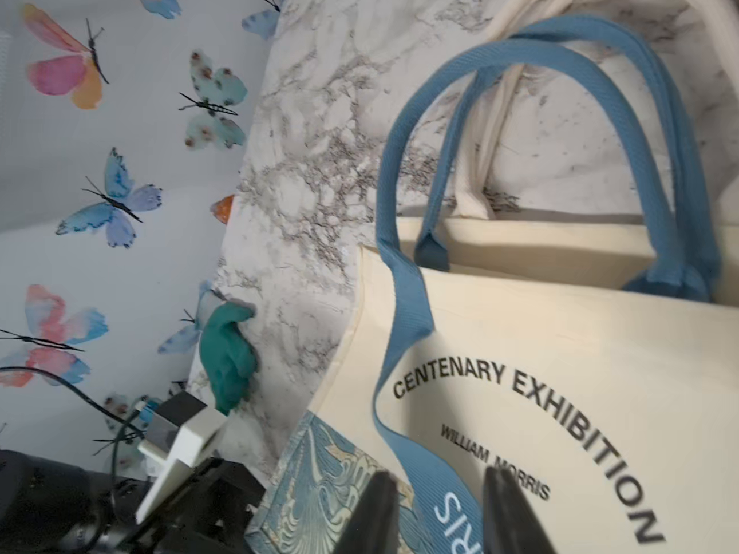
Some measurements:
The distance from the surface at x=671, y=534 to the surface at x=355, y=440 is 20.4cm.
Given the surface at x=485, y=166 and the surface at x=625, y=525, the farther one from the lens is the surface at x=485, y=166.
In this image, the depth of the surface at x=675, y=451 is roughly 13.8cm.
